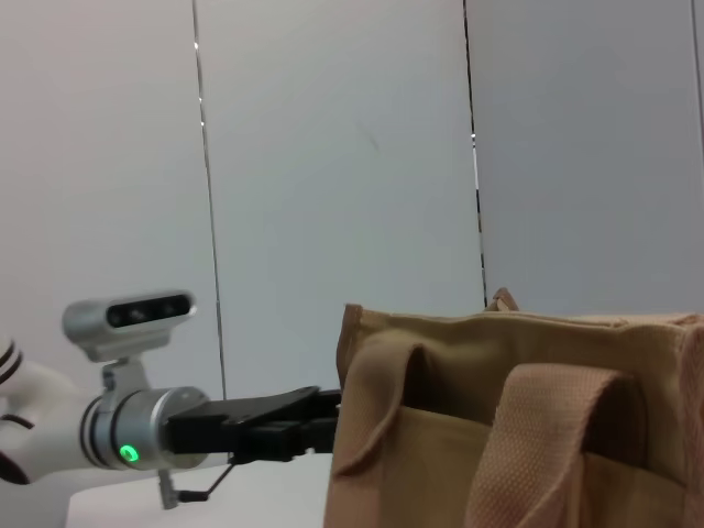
The depth of the surface at <516, 132> is 90.4 cm.
The segment joining the surface at <277, 182> and the surface at <254, 44> has a length of 18.2 cm.
How much farther the surface at <464, 20> is than the surface at <175, 121> from the camera: 13.5 cm.
The camera sees the surface at <96, 508> at a depth of 76.7 cm.
The real-world distance between the surface at <76, 365> and the surface at <96, 508> is approximately 17.2 cm.
From where the picture was taken, the surface at <76, 365> is about 82.6 cm away.
Seen from the camera, the surface at <277, 182> lies at a depth of 90.6 cm.
